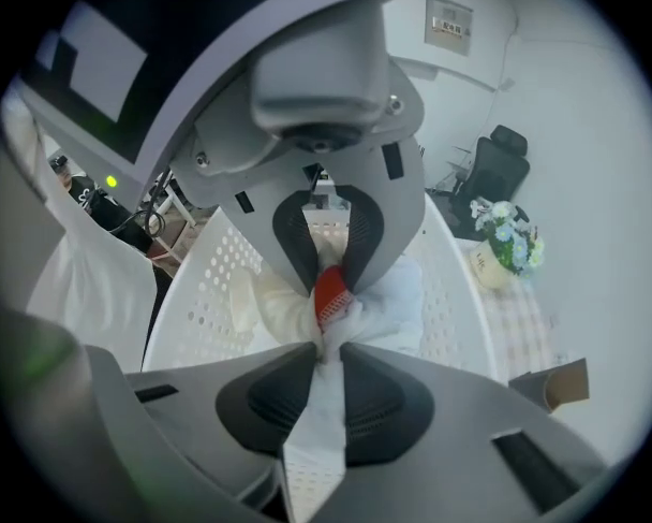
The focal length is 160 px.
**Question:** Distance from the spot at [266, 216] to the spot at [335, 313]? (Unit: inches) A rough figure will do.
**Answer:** About 3 inches

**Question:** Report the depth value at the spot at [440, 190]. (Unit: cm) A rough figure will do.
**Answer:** About 173 centimetres

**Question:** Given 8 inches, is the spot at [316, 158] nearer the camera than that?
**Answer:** Yes

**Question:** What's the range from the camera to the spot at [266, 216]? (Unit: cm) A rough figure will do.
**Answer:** About 11 centimetres

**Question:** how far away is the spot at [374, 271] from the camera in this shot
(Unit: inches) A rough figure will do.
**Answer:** About 5 inches

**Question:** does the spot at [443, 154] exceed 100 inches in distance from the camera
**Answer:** No

